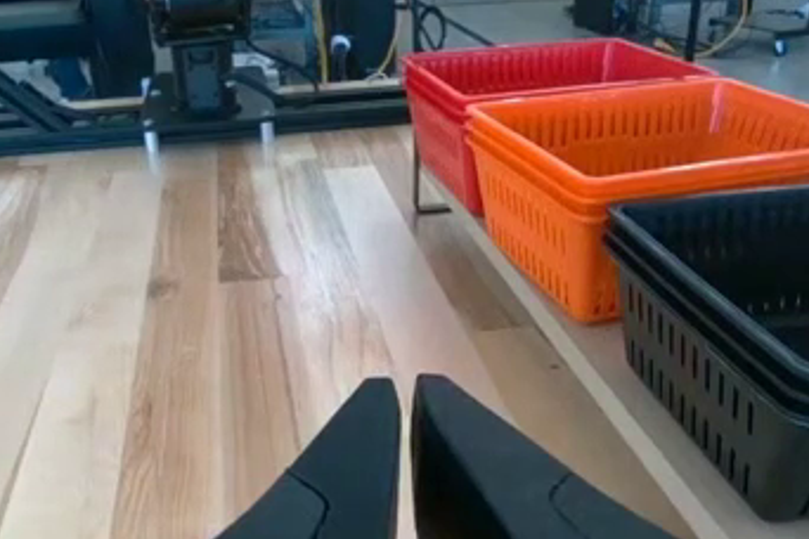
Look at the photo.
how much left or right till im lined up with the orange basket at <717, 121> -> About 8.4 inches right, I think.
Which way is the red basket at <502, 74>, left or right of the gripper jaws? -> It's right for the red basket at <502, 74>.
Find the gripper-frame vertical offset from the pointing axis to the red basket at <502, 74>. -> Nudge it 0.2 inches up.
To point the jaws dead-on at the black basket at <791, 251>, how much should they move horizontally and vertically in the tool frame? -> You'd move 7.1 inches right and 1.7 inches down.
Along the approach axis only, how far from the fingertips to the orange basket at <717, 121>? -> Around 13.7 inches forward.
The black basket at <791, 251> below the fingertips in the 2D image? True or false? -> False.
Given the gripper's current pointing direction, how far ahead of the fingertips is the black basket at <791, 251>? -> Something like 7.9 inches.
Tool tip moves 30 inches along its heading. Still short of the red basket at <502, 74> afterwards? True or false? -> False.
